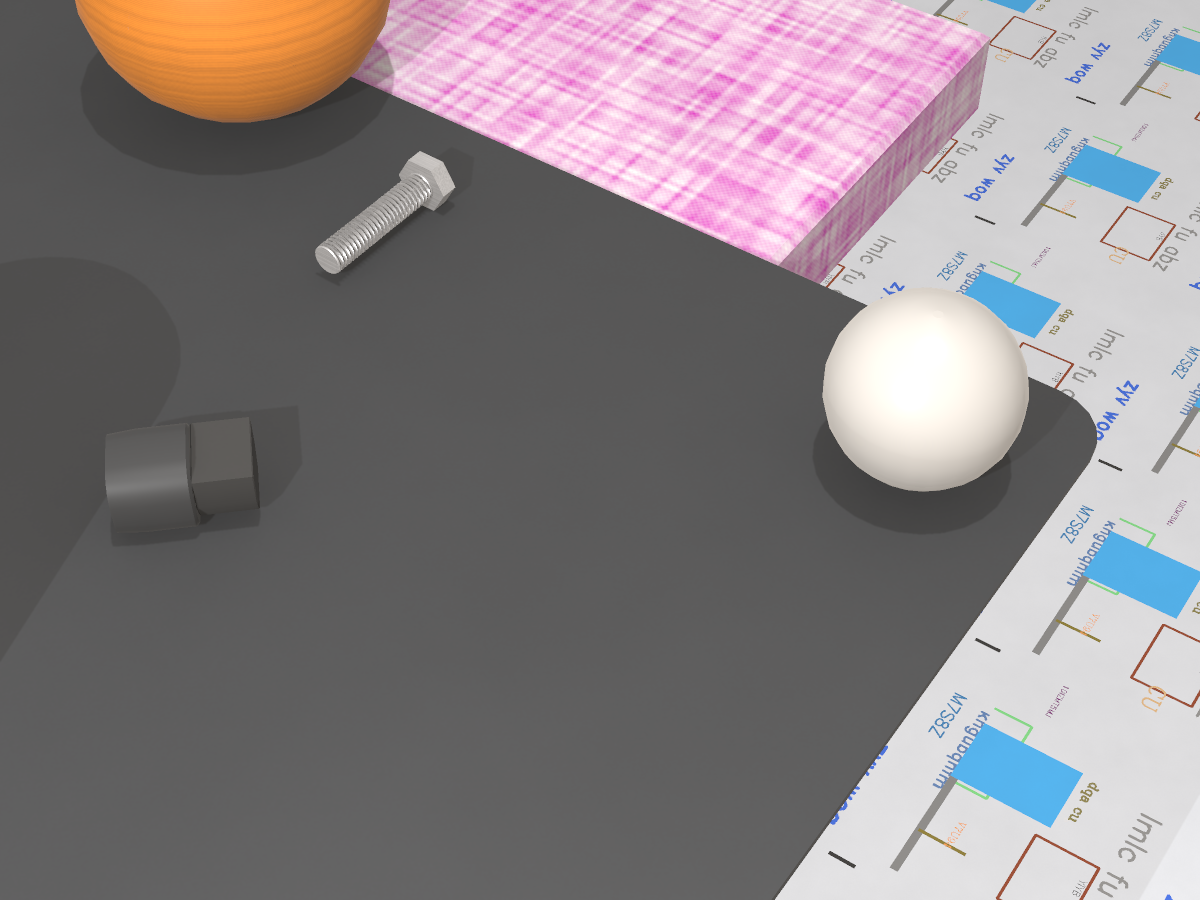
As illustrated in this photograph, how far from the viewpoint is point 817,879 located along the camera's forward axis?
1.141m

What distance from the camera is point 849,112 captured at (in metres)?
0.516

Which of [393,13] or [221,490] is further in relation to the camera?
[393,13]

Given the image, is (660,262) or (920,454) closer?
(920,454)

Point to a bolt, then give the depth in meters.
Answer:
(388, 211), 0.470 meters

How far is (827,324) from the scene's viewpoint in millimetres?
456

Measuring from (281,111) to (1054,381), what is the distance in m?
1.028

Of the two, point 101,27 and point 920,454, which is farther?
point 101,27

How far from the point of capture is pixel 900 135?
513 millimetres

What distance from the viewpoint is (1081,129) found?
1638mm

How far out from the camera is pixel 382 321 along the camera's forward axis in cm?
45.6

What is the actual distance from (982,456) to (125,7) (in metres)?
0.228

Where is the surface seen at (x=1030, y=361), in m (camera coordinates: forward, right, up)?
(1.444, 0.319, 0.066)

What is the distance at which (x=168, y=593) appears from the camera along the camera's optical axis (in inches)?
15.72

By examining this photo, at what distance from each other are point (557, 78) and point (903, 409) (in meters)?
0.178

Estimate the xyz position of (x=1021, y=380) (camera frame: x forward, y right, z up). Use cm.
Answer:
(39.9, 8.6, 1.4)

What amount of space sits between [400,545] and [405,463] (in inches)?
0.93

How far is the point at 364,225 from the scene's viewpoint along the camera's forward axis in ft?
1.526
